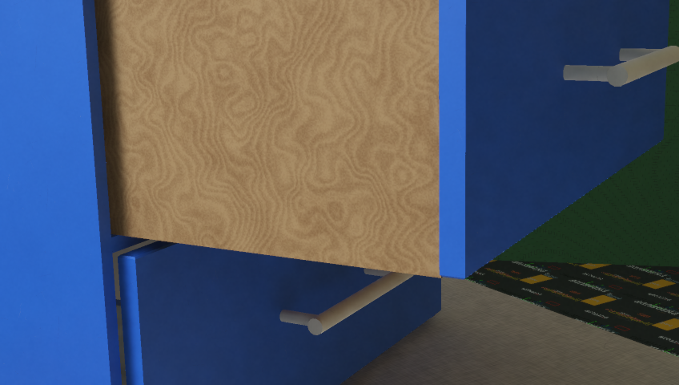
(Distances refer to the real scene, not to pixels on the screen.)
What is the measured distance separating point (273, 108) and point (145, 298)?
137 millimetres

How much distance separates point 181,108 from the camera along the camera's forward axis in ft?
1.646

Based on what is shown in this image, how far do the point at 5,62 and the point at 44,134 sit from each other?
0.043 m

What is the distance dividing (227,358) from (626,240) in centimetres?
332.1

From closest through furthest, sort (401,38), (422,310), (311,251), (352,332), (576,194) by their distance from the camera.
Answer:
(401,38) → (311,251) → (576,194) → (352,332) → (422,310)

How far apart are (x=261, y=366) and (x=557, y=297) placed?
9.426 ft

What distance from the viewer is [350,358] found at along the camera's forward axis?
75.7 cm

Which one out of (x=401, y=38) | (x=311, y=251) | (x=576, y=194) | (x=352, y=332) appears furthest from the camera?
(x=352, y=332)

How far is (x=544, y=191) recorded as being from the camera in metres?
0.531

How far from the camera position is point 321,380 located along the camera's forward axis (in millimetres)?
721

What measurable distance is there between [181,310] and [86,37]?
16.1 centimetres

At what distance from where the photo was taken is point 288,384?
682 mm

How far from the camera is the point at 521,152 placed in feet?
1.621

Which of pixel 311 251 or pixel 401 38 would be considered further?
pixel 311 251

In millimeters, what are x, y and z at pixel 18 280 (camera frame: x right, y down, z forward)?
(-175, 48, 561)

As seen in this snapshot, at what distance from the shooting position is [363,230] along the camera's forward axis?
0.465m

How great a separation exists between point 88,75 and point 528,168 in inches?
8.74

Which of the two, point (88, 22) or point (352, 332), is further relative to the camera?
point (352, 332)

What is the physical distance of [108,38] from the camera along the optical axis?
51.5 cm

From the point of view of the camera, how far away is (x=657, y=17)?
729 mm

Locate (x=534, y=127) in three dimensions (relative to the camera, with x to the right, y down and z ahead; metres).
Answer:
(0.097, -0.032, 0.508)

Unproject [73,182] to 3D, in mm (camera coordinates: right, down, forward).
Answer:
(-137, -5, 527)
